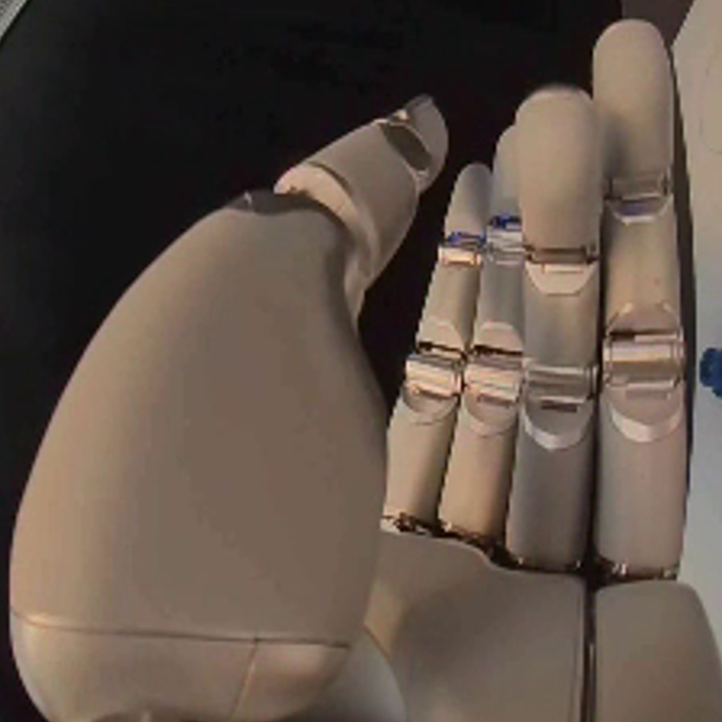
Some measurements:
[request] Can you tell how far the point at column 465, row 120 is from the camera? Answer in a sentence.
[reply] The point at column 465, row 120 has a depth from the camera of 25.4 inches.
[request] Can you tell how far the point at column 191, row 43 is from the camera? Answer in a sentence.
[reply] The point at column 191, row 43 has a depth from the camera of 29.2 inches.
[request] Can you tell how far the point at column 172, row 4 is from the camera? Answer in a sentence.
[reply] The point at column 172, row 4 has a depth from the camera of 30.4 inches.
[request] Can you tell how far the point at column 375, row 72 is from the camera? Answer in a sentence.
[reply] The point at column 375, row 72 has a depth from the camera of 26.7 inches.
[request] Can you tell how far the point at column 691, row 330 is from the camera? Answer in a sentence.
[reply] The point at column 691, row 330 has a depth from the camera of 9.1 inches.
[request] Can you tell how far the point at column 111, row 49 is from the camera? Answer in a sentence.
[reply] The point at column 111, row 49 has a depth from the camera of 30.4 inches.
